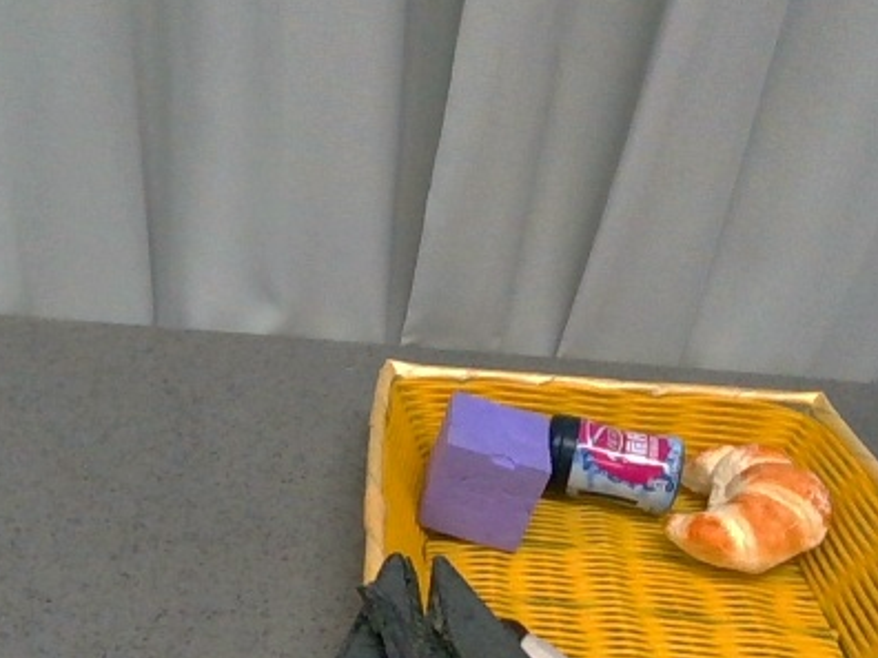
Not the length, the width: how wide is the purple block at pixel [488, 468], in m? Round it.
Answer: About 0.06 m.
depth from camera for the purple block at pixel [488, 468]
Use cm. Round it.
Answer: About 48 cm.
